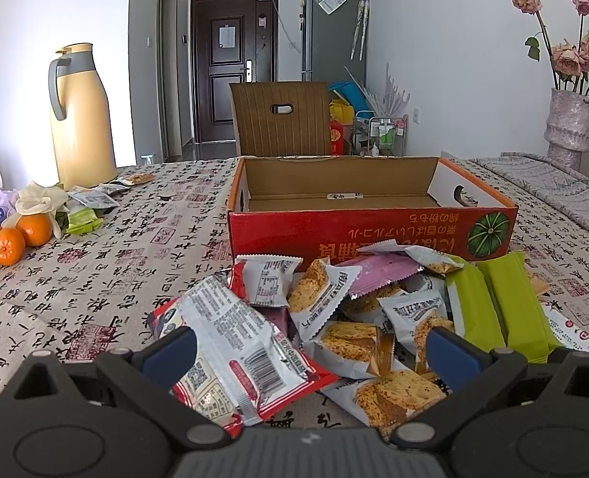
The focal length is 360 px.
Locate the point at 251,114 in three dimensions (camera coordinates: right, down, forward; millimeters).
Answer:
(-161, -459, 1273)

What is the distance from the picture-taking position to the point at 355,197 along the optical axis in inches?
22.63

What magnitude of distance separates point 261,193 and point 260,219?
23.0cm

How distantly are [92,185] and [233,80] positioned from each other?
4369 mm

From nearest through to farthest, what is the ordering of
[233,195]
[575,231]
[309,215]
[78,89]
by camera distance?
1. [309,215]
2. [233,195]
3. [575,231]
4. [78,89]

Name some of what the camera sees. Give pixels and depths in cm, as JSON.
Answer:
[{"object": "yellow thermos jug", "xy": [80, 112], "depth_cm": 60.1}, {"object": "red-and-white packet", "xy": [236, 352], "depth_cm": 20.8}]

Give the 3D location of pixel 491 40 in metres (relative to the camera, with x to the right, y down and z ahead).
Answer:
(0.784, -0.810, 1.127)

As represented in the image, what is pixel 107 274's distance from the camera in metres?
0.369

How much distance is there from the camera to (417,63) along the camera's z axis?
1896 millimetres

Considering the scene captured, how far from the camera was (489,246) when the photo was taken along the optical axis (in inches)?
14.93

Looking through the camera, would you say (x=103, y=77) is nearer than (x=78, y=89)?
No

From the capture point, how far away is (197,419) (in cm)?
6.4

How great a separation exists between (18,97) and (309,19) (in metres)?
2.693

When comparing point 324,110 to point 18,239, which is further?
point 324,110

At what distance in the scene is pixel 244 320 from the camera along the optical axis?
22.2cm

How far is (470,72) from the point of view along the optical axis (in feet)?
4.388

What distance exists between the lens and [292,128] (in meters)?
1.336

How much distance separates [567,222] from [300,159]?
1.565 ft
